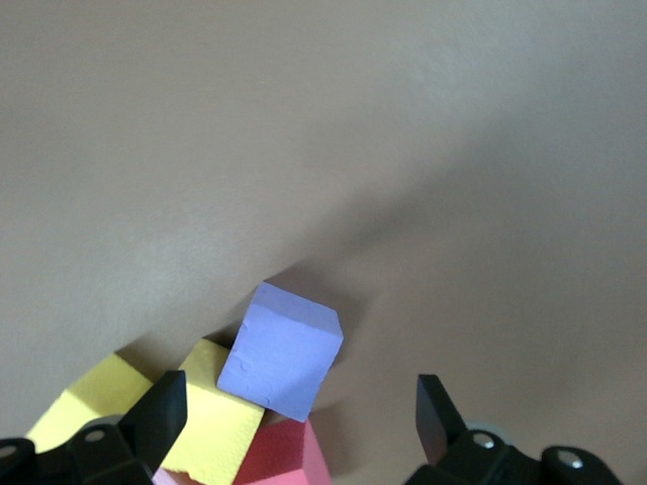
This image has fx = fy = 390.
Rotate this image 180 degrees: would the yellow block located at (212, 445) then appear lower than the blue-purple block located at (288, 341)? no
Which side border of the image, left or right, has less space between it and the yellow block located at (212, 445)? left
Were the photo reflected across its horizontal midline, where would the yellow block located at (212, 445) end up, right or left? left
